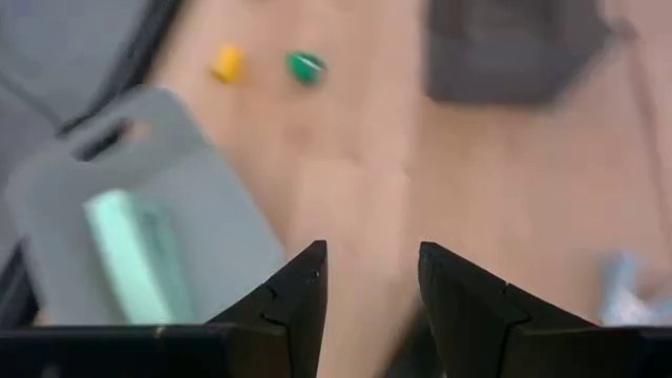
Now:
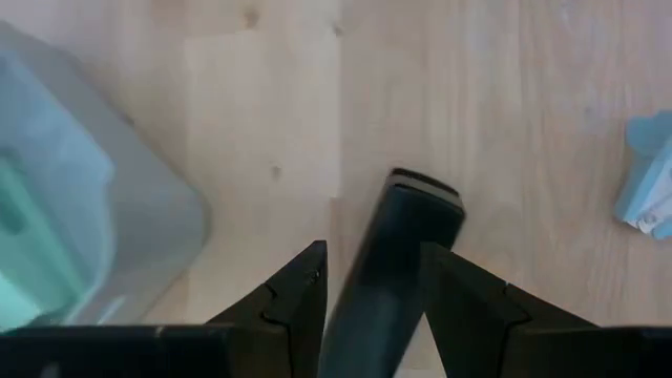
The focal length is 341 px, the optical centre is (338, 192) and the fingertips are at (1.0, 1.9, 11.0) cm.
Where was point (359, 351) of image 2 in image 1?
out of view
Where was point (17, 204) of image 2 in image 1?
[161, 241]
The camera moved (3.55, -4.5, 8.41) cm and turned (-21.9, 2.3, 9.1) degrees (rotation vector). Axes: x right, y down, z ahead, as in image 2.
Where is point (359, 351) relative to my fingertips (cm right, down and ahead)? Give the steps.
Same point in image 1: out of view, so can't triangulate
Depth by eye ~ 14.8 cm
Right of the camera = (x - centre x) * depth / focal length = (359 - 338) * 14.8 / 341 = 0.9 cm
Down from the camera = (y - centre y) * depth / focal length = (351 - 192) * 14.8 / 341 = 6.9 cm
Offset = (right, down, depth) - fingertips = (0.9, 6.9, 14.8) - (1.0, 1.9, 11.0) = (-0.1, 5.0, 3.8) cm
Between the fingers? no
